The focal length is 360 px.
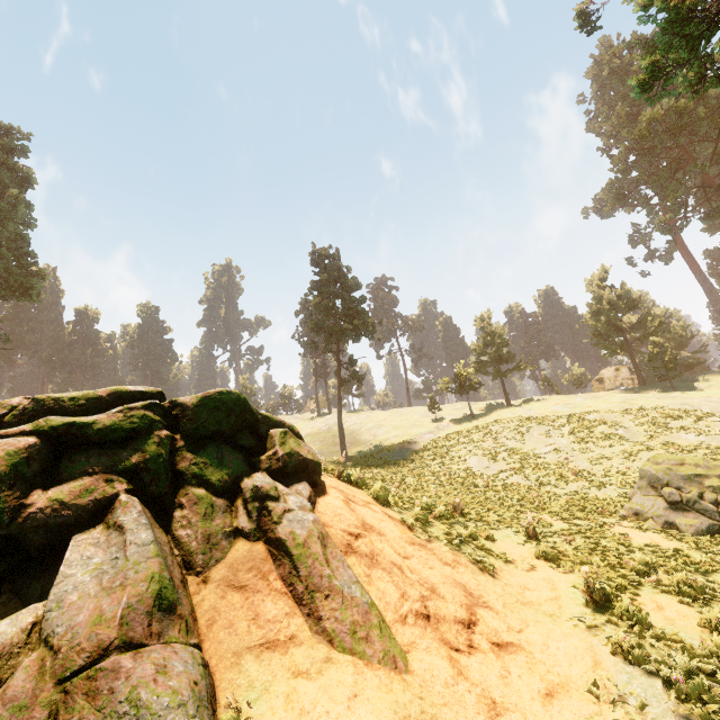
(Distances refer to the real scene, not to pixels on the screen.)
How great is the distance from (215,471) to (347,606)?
12.7 ft

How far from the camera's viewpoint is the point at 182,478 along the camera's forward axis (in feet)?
25.3

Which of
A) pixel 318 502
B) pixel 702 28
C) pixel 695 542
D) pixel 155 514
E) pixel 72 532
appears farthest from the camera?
pixel 695 542

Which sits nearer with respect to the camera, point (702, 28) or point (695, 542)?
point (702, 28)

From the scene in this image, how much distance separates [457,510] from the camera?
47.2 feet

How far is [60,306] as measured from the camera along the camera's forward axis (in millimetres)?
77750

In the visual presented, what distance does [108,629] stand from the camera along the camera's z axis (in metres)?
4.58

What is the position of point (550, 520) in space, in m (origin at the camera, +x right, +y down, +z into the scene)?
(7.72, 6.49, 14.58)

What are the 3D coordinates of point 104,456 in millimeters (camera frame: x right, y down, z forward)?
(-5052, 1898, 7105)

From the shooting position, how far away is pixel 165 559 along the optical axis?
20.3ft

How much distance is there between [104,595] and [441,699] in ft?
17.3

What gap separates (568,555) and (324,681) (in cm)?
923

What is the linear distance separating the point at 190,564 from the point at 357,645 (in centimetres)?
329

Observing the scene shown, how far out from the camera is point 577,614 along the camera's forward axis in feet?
26.8

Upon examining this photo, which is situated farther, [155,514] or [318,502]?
[318,502]

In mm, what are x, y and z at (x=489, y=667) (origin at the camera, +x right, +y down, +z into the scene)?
(2369, 5609, 6562)

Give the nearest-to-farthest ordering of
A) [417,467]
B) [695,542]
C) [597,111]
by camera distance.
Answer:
1. [695,542]
2. [417,467]
3. [597,111]

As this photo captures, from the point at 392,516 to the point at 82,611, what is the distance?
7.26m

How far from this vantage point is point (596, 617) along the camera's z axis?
8.05 m

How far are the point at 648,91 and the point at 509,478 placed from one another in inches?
807

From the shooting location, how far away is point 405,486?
2391 cm

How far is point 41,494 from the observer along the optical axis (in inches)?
252

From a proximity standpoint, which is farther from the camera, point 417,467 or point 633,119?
point 633,119
